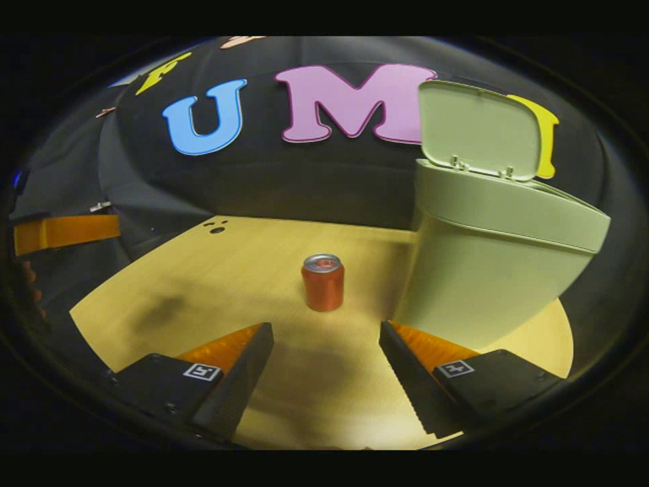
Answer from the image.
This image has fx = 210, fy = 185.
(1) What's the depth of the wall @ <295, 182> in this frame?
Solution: The wall @ <295, 182> sits about 56.5 centimeters away.
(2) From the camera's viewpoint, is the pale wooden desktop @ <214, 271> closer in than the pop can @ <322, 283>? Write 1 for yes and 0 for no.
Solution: 0
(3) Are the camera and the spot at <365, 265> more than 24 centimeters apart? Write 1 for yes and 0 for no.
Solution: 1
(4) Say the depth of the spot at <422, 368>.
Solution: Depth: 7.1 centimeters.
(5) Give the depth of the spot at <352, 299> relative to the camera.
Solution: Depth: 35.9 centimeters.
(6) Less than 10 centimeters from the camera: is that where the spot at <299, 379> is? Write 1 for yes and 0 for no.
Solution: 0
